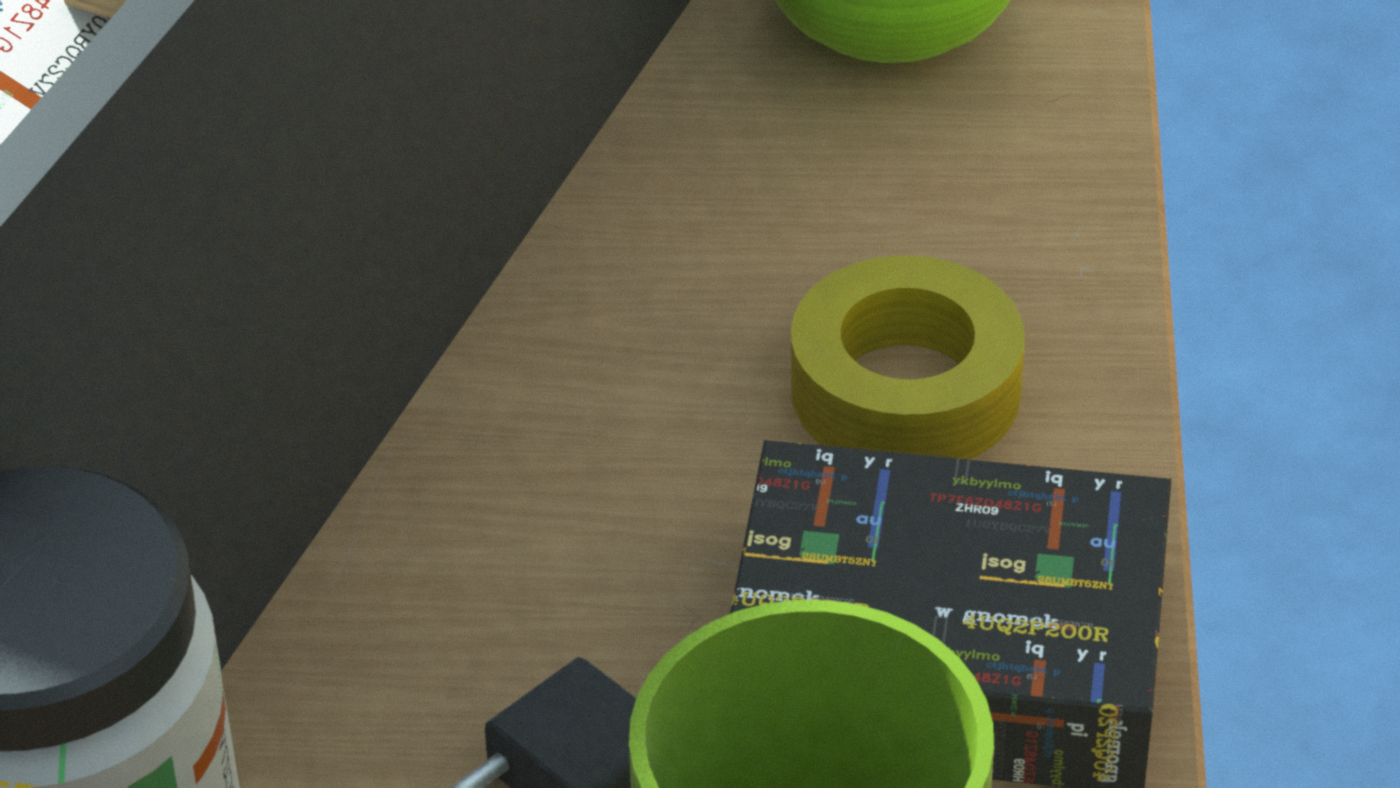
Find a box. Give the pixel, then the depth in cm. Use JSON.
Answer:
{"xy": [986, 586], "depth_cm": 79.2}

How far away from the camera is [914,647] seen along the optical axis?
2.314ft

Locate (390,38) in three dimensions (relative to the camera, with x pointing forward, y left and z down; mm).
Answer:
(808, 69, -79)

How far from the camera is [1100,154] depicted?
94.0 cm

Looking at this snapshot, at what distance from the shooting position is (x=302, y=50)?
0.767 metres

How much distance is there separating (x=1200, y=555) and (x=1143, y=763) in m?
1.242

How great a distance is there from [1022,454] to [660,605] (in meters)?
0.098

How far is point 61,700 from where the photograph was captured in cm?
63.5

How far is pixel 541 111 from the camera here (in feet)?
2.975

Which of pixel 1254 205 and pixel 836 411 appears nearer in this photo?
pixel 836 411

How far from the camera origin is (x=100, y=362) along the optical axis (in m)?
0.719

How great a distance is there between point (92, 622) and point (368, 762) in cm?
15.9

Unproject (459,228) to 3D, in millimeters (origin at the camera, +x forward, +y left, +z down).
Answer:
(877, 58, -40)

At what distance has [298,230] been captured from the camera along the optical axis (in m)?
0.790

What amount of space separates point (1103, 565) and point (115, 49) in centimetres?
24.4

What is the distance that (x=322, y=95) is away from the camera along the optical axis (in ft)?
2.569

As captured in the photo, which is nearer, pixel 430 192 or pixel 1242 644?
pixel 430 192

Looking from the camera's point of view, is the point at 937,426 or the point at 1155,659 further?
the point at 937,426
